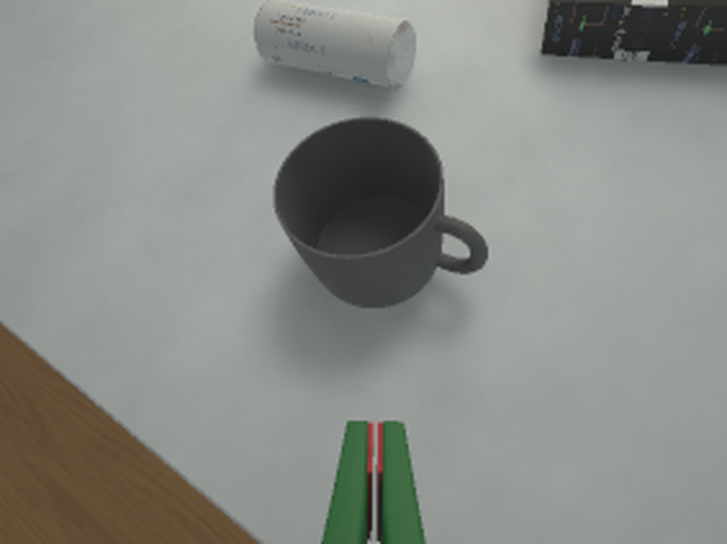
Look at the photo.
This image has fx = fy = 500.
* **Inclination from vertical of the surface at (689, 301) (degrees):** 90 degrees
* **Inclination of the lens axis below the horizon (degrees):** 62 degrees
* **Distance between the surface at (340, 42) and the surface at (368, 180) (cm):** 12.4 cm
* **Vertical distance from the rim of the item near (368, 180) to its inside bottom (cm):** 7.7 cm
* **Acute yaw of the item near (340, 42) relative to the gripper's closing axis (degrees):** 24 degrees
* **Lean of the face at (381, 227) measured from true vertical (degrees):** 90 degrees
